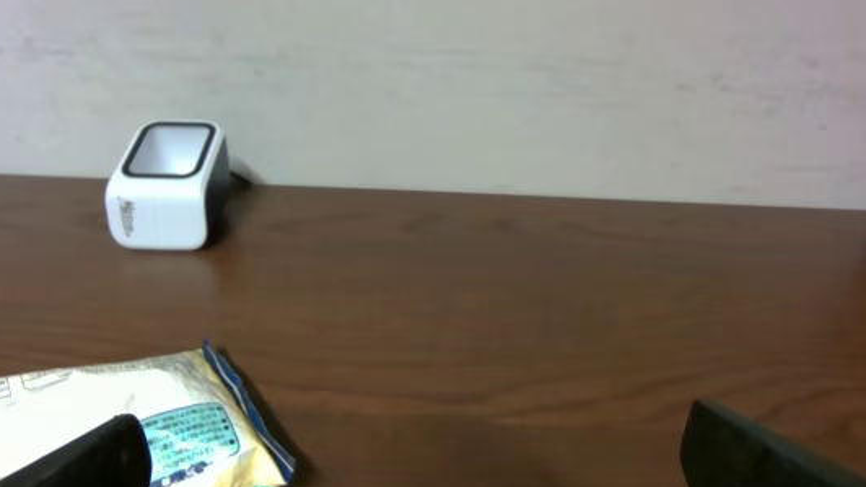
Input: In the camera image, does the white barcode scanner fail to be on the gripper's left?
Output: No.
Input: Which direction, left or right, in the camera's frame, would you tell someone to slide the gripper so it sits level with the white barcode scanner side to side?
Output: Left.
